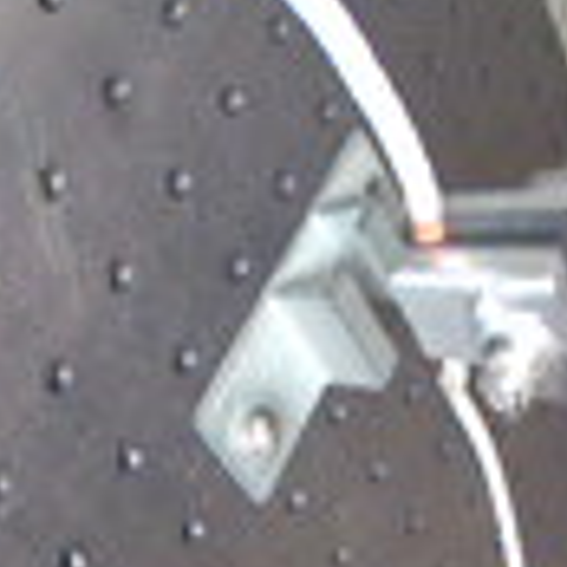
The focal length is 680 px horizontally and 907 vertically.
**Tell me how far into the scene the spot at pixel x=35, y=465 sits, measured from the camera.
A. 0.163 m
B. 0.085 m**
A

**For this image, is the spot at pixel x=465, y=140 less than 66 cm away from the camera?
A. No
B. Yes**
B

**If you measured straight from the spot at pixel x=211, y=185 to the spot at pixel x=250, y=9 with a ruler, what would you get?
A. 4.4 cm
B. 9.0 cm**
A

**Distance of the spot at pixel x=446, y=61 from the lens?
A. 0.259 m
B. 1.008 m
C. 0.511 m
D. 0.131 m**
A

